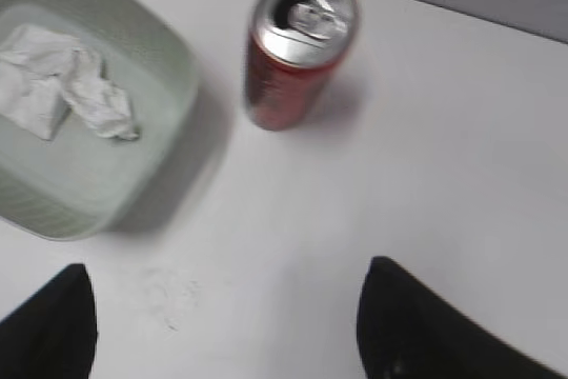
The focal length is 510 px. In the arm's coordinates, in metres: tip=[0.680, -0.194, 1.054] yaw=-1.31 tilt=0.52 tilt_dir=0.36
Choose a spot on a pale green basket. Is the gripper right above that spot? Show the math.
Pale green basket: pixel (68, 187)
Where the gripper would land: (241, 262)
Gap right in the picture ≈ -0.130 m
Gap up in the picture ≈ 0.057 m
Picture right, in the arm's axes = (cos(yaw), sin(yaw)) = (cos(-1.31), sin(-1.31)) = (0.258, -0.966)
Picture up, in the arm's axes = (-sin(yaw), cos(yaw)) = (0.966, 0.258)
Move = gap right · picture right + gap up · picture up = -0.130 · (0.258, -0.966) + 0.057 · (0.966, 0.258) = (0.022, 0.140) m
Target = tip + move = (0.680, -0.194) + (0.022, 0.140) = (0.702, -0.054) m
Length of the move = √(0.022² + 0.140²) = 0.142 m
Lined up (within 0.02 m)? 0.142 ≥ 0.02, so no
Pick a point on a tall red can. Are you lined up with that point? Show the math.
Tall red can: pixel (305, 17)
Where the gripper would land: (241, 262)
Gap right in the picture ≈ 0.035 m
Gap up in the picture ≈ 0.127 m
Picture right, in the arm's axes = (cos(yaw), sin(yaw)) = (cos(-1.31), sin(-1.31)) = (0.258, -0.966)
Picture up, in the arm's axes = (-sin(yaw), cos(yaw)) = (0.966, 0.258)
Move = gap right · picture right + gap up · picture up = 0.035 · (0.258, -0.966) + 0.127 · (0.966, 0.258) = (0.132, -0.001) m
Target = tip + move = (0.680, -0.194) + (0.132, -0.001) = (0.812, -0.195) m
Length of the move = √(0.132² + (-0.001)²) = 0.132 m
Lined up (within 0.02 m)? 0.132 ≥ 0.02, so no
